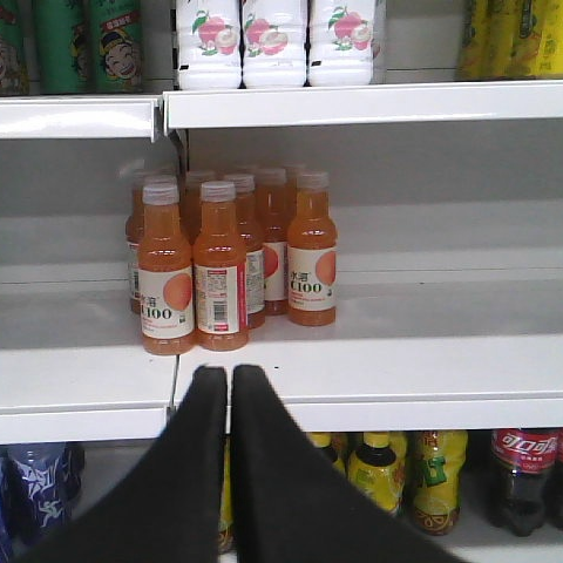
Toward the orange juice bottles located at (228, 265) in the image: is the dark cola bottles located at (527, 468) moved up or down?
up
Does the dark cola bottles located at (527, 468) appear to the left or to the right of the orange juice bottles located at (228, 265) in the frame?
right
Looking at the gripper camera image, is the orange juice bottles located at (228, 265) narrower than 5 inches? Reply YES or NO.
YES.
